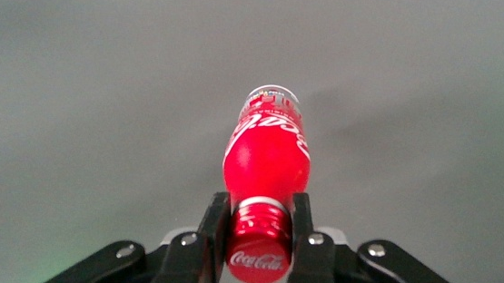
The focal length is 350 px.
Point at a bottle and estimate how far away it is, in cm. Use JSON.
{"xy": [267, 160], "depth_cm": 17.1}
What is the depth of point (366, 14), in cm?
42.5
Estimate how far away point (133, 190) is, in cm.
45.4
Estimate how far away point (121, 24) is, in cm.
40.8
